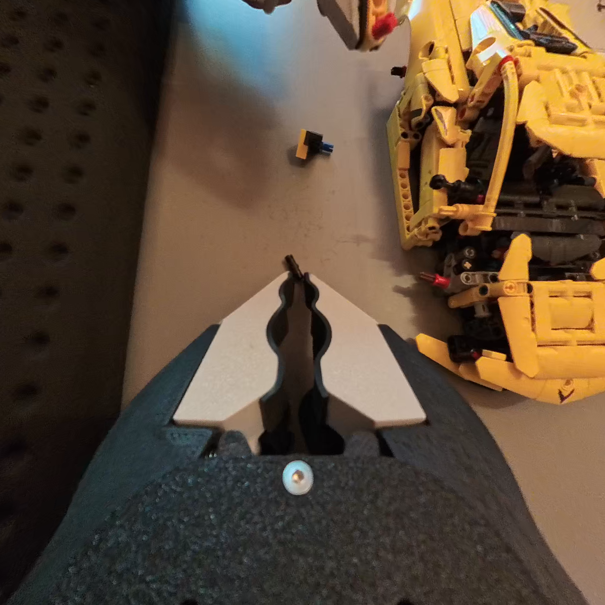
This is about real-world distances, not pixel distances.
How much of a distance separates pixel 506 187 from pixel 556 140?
0.027 meters

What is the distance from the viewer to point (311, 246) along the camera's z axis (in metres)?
0.161

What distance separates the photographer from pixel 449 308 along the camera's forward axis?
0.531 ft

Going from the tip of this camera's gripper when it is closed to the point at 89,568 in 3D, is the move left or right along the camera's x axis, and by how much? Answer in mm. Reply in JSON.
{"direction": "left", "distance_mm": 32}

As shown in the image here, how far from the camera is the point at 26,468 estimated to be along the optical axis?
0.334 ft

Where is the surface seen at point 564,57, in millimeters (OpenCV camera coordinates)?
(131, -123, 127)

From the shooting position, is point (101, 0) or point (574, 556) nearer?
point (574, 556)

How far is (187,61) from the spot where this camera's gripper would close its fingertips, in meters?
0.179

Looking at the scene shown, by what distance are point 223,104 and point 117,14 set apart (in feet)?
0.253

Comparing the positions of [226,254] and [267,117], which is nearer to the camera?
[226,254]

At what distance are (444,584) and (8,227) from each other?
198 mm

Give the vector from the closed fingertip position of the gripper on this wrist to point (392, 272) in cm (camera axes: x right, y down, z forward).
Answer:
(5.9, -0.4, 1.1)

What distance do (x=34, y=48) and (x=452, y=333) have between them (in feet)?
0.975

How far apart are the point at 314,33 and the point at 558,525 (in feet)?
1.203

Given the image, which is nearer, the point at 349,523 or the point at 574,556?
the point at 349,523

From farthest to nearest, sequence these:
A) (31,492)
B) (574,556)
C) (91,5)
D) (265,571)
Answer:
1. (91,5)
2. (574,556)
3. (31,492)
4. (265,571)

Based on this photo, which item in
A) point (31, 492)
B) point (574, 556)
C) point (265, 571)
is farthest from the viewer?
point (574, 556)

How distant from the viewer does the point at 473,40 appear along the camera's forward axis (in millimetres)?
141

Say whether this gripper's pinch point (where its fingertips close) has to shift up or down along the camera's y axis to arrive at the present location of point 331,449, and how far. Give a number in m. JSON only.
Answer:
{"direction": "down", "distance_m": 0.093}

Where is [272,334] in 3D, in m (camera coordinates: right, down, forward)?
(-0.011, 0.011, 0.092)

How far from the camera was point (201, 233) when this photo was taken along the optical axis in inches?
6.05

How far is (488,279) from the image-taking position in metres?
0.138

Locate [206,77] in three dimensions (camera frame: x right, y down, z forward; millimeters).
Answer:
(-68, -160, 180)

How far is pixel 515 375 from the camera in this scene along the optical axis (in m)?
0.123

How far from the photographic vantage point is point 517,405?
152mm

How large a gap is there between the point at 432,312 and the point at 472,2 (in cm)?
18.9

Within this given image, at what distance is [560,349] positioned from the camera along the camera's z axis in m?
0.122
